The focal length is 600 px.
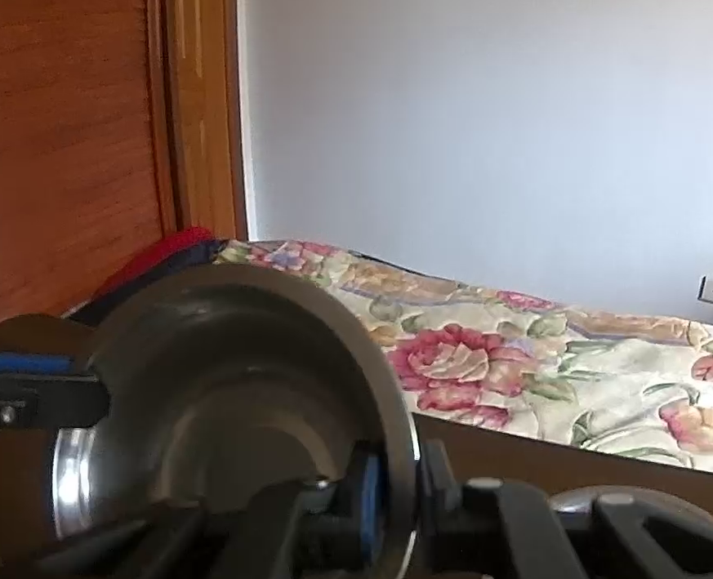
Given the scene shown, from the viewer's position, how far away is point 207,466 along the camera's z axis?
0.169 meters

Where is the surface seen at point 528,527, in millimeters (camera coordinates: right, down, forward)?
(24, 33, 77)

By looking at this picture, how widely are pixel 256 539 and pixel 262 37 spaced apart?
2.273m

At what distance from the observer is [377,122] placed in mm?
2017

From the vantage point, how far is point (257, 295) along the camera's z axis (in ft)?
0.495

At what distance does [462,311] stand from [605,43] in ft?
3.260

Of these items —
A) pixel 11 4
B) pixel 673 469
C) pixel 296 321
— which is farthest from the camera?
pixel 11 4

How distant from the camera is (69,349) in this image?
1.491 ft

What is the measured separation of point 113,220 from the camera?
44.80 inches

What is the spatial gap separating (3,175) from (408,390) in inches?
30.46

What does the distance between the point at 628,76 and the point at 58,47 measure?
1.480 meters

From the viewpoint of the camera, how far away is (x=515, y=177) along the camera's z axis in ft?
6.095

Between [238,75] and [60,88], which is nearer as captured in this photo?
[60,88]

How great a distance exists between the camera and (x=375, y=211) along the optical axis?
84.86 inches

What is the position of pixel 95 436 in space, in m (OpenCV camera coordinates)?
(-0.078, 0.042, 0.164)

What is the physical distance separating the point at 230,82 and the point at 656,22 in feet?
4.715

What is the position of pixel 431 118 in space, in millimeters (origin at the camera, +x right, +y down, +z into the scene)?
(240, -565, 1921)

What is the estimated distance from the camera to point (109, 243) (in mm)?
1143

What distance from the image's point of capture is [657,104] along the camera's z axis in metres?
1.548

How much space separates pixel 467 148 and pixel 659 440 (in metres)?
1.292

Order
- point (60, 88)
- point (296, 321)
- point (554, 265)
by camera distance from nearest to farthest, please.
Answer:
1. point (296, 321)
2. point (60, 88)
3. point (554, 265)

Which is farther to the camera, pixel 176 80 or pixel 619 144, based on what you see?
pixel 619 144

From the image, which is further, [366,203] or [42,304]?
[366,203]
